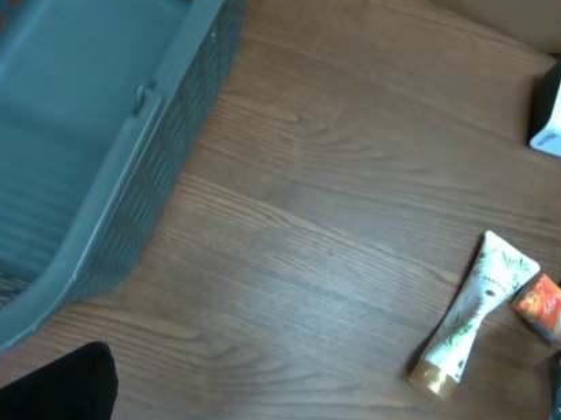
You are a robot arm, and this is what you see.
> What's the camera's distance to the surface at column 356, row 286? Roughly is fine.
Roughly 52 cm.
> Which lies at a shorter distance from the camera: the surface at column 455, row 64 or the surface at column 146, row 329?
It's the surface at column 146, row 329.
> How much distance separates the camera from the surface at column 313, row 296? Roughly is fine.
The depth is 51 cm.
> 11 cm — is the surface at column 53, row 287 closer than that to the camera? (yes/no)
no
